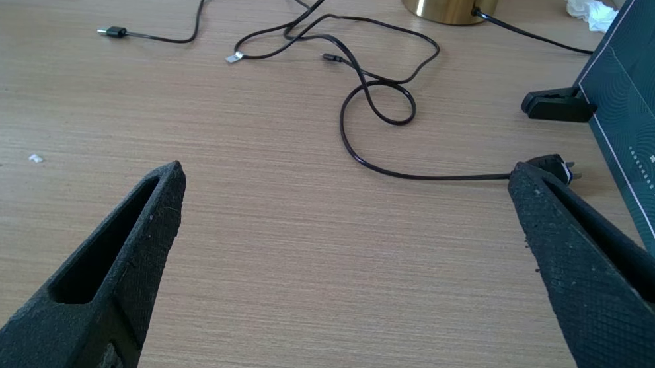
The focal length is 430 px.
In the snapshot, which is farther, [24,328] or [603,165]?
[603,165]

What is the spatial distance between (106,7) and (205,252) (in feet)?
1.22

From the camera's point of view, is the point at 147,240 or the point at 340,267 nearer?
the point at 147,240

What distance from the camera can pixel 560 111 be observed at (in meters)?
0.41

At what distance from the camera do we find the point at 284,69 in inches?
17.40

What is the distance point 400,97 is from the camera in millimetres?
424

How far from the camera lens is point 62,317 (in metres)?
0.07

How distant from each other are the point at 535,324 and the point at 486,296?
3.5 centimetres

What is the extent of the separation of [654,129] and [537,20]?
25.8 cm

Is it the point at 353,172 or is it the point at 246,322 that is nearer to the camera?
the point at 246,322

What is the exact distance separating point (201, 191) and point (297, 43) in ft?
0.73

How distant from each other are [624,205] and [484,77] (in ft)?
0.60

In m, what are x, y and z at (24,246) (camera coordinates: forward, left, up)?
(0.295, 0.218, -0.045)

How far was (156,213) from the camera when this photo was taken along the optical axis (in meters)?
0.10

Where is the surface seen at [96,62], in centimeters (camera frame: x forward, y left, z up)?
(43.4, 24.1, 12.7)

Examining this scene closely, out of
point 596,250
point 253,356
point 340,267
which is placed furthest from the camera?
point 340,267

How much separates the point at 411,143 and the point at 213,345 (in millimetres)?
237

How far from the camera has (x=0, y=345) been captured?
0.06 meters

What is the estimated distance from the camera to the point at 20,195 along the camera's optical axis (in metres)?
0.32

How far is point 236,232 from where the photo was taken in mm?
315

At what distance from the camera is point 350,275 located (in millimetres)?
298

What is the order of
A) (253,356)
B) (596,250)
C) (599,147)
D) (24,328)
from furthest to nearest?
(599,147)
(253,356)
(596,250)
(24,328)

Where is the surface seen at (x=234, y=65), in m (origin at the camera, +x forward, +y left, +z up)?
(0.442, 0.098, 0.124)
